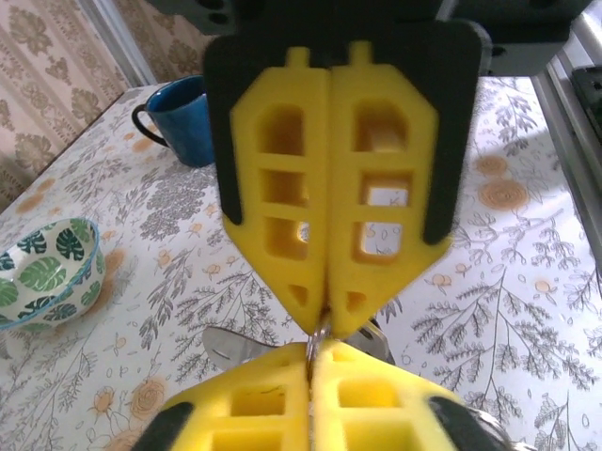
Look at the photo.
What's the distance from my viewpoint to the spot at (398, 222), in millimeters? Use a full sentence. From the lens, the spot at (398, 222) is about 73 mm away.
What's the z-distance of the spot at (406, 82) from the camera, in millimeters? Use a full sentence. The spot at (406, 82) is at a depth of 63 mm.
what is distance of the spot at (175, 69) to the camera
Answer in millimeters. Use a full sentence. The distance between the lens and the spot at (175, 69) is 765 mm.
